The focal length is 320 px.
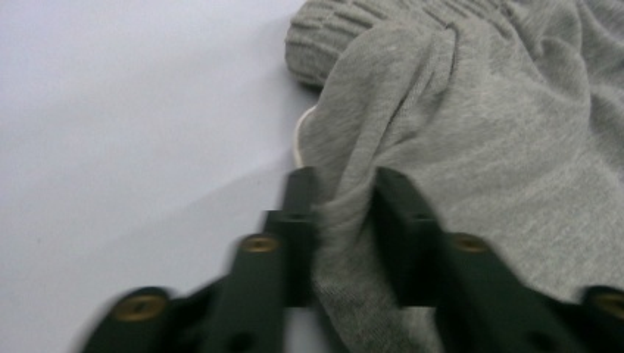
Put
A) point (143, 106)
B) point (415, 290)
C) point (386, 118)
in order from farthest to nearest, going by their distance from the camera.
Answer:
point (143, 106) > point (386, 118) > point (415, 290)

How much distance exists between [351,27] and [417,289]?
0.087 meters

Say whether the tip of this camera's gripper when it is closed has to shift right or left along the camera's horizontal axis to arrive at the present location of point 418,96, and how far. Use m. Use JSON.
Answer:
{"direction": "right", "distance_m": 0.025}

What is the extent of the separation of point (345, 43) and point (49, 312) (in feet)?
0.397

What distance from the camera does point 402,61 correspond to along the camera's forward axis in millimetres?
101

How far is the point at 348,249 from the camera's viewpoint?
3.56 inches

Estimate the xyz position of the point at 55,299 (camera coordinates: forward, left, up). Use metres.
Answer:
(0.089, 0.073, -0.035)

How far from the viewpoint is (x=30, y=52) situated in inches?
4.77

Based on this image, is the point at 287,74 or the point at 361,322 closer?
the point at 361,322

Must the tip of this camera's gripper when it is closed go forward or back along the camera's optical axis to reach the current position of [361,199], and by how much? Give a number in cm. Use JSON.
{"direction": "back", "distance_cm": 2.2}

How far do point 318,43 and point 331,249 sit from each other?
0.071 meters

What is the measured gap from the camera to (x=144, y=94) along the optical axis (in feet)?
0.401

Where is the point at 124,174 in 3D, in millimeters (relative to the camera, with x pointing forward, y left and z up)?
(108, 64, 1)

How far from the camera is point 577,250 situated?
0.110 m

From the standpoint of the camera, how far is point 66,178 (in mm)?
104

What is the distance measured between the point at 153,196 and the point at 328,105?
66mm

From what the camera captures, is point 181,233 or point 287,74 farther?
point 287,74

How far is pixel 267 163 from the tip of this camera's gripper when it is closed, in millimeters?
30

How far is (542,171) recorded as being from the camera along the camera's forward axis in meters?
0.121

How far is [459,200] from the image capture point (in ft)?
0.337

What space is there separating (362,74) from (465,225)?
0.058 metres

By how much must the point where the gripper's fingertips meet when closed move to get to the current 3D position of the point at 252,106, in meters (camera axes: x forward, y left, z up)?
(0.015, 0.034, 0.036)

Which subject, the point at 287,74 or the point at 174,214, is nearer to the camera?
the point at 174,214

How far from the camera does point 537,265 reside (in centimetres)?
10.1

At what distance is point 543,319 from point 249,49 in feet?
0.450

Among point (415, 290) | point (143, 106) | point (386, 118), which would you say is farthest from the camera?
point (143, 106)

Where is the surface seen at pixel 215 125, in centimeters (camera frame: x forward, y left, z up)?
(12.2, 3.7, 2.0)
